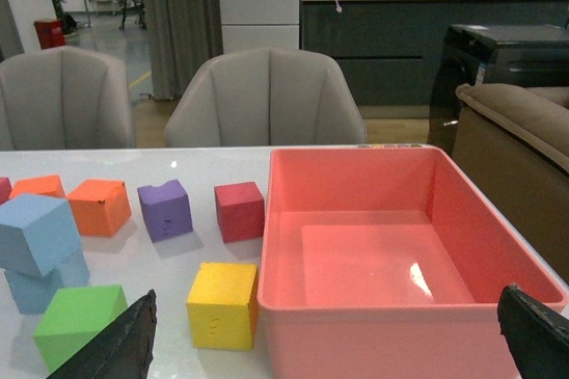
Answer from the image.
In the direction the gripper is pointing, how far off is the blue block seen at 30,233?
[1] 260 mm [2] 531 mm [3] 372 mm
1
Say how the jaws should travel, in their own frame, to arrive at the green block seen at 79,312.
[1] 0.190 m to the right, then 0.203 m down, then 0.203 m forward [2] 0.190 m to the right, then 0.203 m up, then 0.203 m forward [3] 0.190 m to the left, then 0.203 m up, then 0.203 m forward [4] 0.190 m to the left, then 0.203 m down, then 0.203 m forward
4
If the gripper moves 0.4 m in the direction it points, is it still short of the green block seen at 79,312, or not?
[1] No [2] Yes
1
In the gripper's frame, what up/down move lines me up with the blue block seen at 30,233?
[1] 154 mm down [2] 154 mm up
1
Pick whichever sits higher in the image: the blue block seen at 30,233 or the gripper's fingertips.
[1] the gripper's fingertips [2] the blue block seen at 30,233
2
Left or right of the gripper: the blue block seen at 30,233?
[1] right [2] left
2
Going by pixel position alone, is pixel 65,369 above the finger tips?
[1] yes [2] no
2
